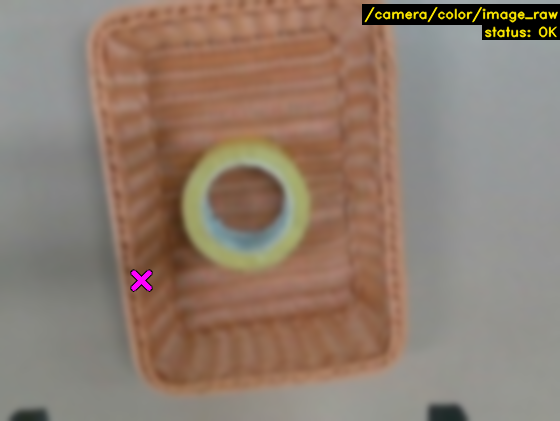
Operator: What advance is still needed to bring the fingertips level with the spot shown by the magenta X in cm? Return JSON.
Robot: {"result_cm": 38.9}
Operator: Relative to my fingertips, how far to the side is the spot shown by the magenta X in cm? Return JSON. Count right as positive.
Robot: {"right_cm": -10.8}
